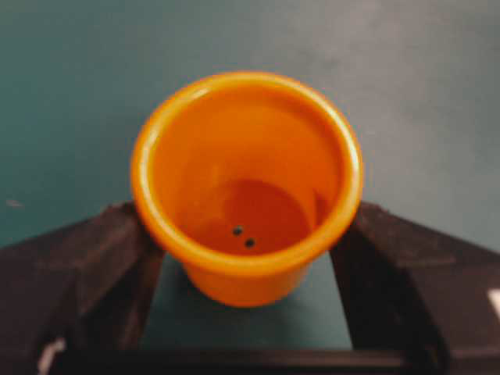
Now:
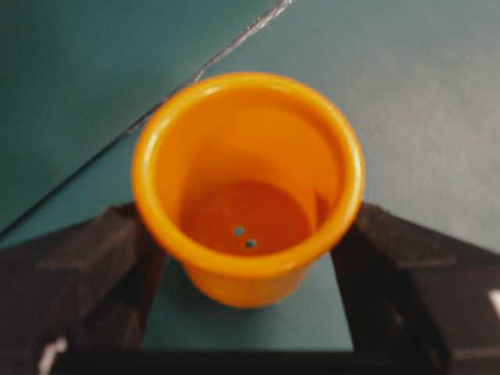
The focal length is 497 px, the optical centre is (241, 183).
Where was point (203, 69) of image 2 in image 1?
out of view
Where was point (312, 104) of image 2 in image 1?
moved
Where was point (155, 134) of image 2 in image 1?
moved
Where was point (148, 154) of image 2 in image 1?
moved
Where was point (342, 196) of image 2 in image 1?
moved
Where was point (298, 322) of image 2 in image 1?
[22, 218]
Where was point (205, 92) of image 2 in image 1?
moved
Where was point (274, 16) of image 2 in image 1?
out of view
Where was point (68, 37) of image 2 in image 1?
out of view
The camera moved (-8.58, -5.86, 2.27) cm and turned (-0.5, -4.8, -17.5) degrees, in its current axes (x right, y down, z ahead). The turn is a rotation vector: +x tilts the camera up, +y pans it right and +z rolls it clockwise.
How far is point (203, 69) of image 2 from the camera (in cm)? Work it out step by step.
Match in image 1: out of view, so can't triangulate
Estimated depth ≈ 21.8 cm
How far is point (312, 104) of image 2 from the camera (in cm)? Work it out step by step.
Match in image 1: it moved, so can't triangulate
Estimated depth ≈ 12.7 cm
